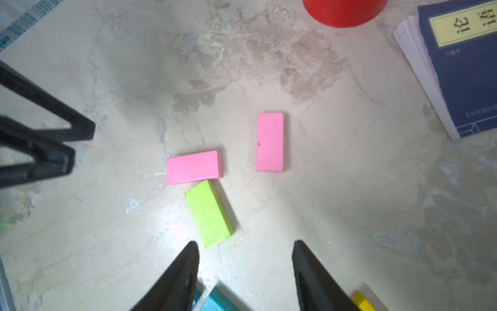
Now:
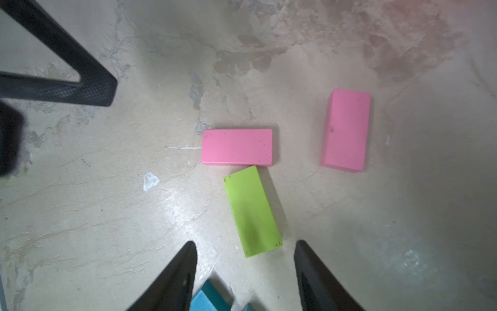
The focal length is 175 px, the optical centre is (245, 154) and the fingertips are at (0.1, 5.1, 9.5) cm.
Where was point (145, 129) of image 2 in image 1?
[123, 164]
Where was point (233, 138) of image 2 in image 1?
[190, 161]
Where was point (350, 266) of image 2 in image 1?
[286, 243]
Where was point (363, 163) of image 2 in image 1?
[282, 165]
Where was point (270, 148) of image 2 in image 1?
[216, 164]
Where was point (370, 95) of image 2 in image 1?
[284, 114]
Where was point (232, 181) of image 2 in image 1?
[191, 195]
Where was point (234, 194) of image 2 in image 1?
[194, 204]
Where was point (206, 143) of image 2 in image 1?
[169, 169]
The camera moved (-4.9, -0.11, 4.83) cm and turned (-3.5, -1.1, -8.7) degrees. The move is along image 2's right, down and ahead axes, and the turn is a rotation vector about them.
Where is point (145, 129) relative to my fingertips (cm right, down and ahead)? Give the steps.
Same point in image 1: (123, 164)
Lens distortion: small
Corrected for the turn = (123, 164) rotated by (3.5, 1.1, 8.7) degrees = (128, 135)
Shift in x = 128 - 145 = -17 px
Pixels from centre = 128 - 245 = -117 px
Depth = (focal length * move right - pixels from centre * move ahead) / shift = (175 * (-4.9) - (-117) * 4.83) / (-17) = (-857.5 - (-565.11)) / (-17) = -292.39 / (-17) = 17.2 cm
Right of the camera ~ -9.9 cm
Down from the camera ~ -2.3 cm
Offset = (right, down, depth) - fingertips = (-9.9, -2.3, 17.2) - (0.1, 5.1, 9.5) = (-10.0, -7.4, 7.7) cm
Would closing now pinch that exact spot? no
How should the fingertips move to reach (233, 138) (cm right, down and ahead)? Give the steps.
Same point in image 1: (190, 161)
Lens distortion: small
Corrected for the turn = (190, 161) rotated by (3.5, 1.1, 8.7) degrees = (194, 142)
Shift in x = 194 - 233 = -39 px
Pixels from centre = 194 - 245 = -51 px
Depth = (focal length * move right - pixels from centre * move ahead) / shift = (175 * (-4.9) - (-51) * 4.83) / (-39) = (-857.5 - (-246.33)) / (-39) = -611.17 / (-39) = 15.7 cm
Right of the camera = (x - centre x) * depth / focal length = (233 - 245) * 15.7 / 175 = -1.1 cm
Down from the camera = (y - centre y) * depth / focal length = (138 - 154) * 15.7 / 175 = -1.4 cm
Offset = (right, down, depth) - fingertips = (-1.1, -1.4, 15.7) - (0.1, 5.1, 9.5) = (-1.2, -6.5, 6.2) cm
Would closing now pinch that exact spot? no
